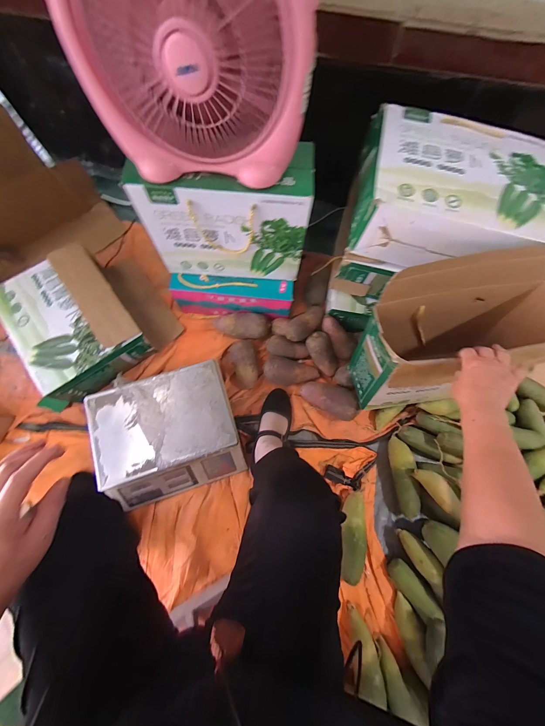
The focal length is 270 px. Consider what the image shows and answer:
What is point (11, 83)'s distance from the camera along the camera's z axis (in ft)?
2.35

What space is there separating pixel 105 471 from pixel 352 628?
0.69 m

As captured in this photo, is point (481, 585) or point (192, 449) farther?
point (192, 449)

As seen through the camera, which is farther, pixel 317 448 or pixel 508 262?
pixel 317 448

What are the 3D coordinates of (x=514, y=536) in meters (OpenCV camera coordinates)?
(0.244, 0.176, 0.275)

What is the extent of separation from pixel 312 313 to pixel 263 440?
0.38m

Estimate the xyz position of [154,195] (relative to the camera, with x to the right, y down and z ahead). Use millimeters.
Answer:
(-227, -324, 524)

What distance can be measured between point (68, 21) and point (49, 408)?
2.655ft

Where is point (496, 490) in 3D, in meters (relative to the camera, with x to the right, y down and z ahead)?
(0.253, 0.144, 0.307)

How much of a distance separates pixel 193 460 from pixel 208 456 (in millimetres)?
36

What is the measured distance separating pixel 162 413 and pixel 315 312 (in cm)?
50.1

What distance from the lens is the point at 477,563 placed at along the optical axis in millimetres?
255

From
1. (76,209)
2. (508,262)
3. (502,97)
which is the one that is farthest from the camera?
(76,209)

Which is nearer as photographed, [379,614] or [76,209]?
[379,614]

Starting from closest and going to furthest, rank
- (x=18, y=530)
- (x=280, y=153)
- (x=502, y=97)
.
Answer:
(x=18, y=530), (x=280, y=153), (x=502, y=97)

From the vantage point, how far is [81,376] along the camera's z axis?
0.69 m

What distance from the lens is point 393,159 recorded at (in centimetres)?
50.8

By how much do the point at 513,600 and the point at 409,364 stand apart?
337mm

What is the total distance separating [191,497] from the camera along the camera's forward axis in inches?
28.49

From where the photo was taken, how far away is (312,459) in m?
0.76

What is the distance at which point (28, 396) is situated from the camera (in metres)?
0.81

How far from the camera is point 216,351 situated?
0.84 m

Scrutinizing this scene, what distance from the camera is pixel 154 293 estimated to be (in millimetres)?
937
